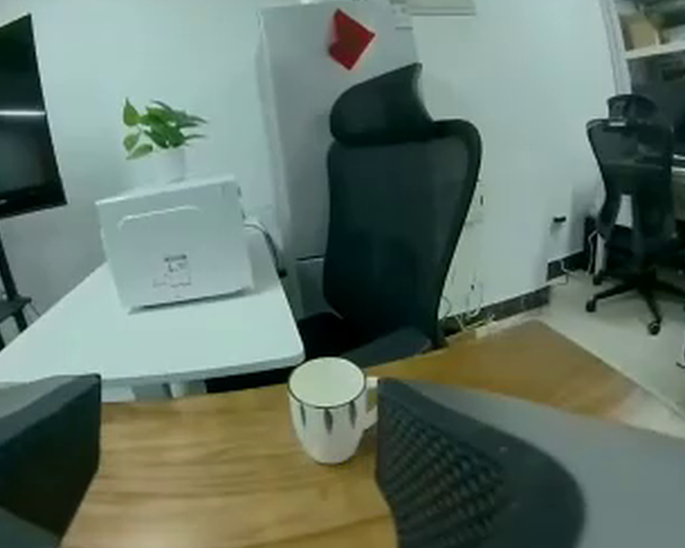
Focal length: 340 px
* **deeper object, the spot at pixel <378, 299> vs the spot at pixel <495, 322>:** The spot at pixel <495, 322>.
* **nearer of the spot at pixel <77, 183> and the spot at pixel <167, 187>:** The spot at pixel <167, 187>.
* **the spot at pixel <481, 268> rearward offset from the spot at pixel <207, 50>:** 1.9 ft.
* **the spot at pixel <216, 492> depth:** 1.0 ft.
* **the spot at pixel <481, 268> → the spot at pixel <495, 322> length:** 1.1 ft.
